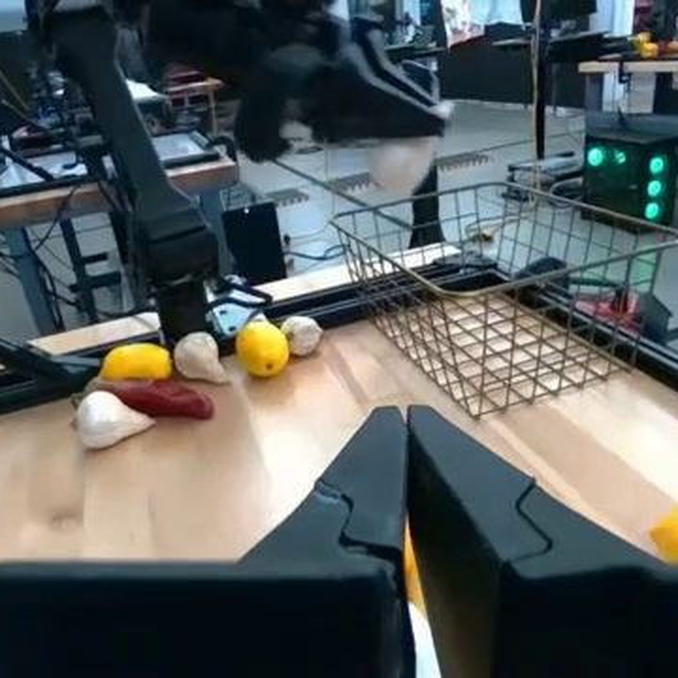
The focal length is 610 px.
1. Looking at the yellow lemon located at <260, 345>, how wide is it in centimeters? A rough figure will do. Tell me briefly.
Somewhere near 6 cm.
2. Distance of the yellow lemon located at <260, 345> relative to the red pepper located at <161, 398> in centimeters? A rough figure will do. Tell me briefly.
~11 cm
